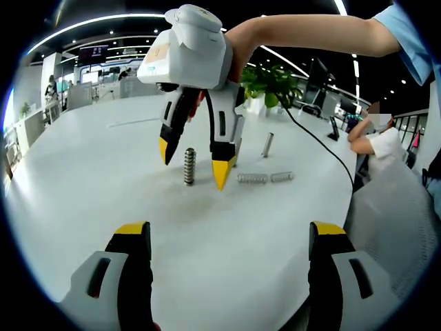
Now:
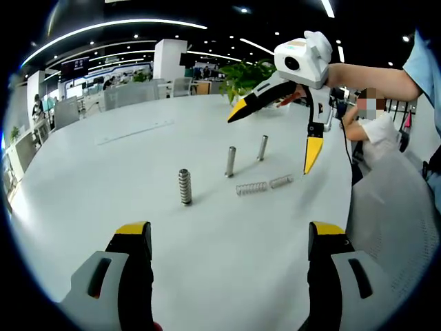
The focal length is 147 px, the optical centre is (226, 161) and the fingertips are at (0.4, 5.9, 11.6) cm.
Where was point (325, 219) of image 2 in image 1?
[325, 219]
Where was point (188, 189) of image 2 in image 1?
[192, 168]
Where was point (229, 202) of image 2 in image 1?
[229, 187]
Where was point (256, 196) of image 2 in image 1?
[256, 187]
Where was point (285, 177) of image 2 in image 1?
[286, 173]
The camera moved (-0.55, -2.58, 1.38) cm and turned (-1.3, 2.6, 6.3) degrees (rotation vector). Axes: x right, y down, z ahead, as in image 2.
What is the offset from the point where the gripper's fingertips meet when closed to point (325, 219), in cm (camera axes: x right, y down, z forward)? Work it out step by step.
Match in image 1: (325, 219)
Lens distortion: too large to triangulate
Estimated depth ≈ 18.7 cm
Right of the camera ≈ 16.3 cm
Down from the camera ≈ 9.6 cm
Offset = (right, down, depth) - fingertips = (16.3, 9.6, 18.7) - (0.4, 5.9, 11.6) = (15.9, 3.7, 7.1) cm
Between the fingers? no
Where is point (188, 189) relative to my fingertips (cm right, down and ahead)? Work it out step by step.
Match in image 1: (192, 168)
Lens distortion: small
Corrected for the turn = (192, 168) rotated by (1.3, -2.6, -6.3) degrees = (186, 169)
Disparity in y = 169 - 189 = -20 px
Pixels from centre = 169 - 161 = 8 px
Depth = (focal length · move down - pixels from centre · move ahead) / disparity = (147 · (-2.58) - 8 · 1.38) / (-20) = (-379.26 - 11.04) / (-20) = -390.3 / (-20) = 19.5 cm
Right of the camera ≈ -5.3 cm
Down from the camera ≈ 3.9 cm
Offset = (right, down, depth) - fingertips = (-5.3, 3.9, 19.5) - (0.4, 5.9, 11.6) = (-5.7, -2.0, 7.9) cm
Between the fingers? no
